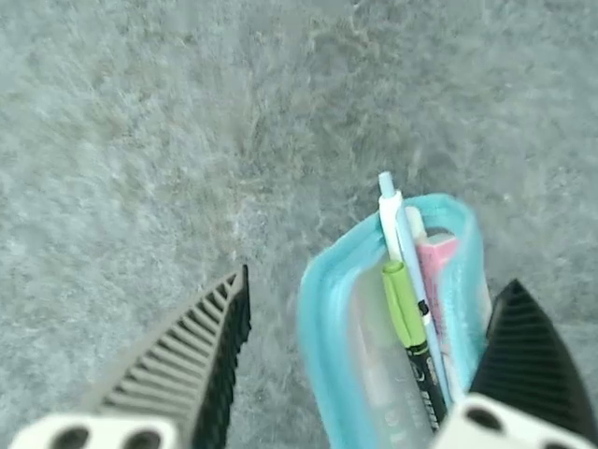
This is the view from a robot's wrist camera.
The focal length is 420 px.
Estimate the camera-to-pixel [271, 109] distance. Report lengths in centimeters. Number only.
19.8
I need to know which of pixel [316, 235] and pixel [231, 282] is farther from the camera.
pixel [316, 235]
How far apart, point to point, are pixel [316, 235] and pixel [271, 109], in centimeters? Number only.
6.3
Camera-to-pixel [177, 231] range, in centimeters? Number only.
20.5
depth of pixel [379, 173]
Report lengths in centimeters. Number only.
20.4
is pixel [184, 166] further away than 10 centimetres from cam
Yes.
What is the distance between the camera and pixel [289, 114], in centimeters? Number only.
19.9
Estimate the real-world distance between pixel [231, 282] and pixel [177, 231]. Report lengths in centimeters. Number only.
9.3
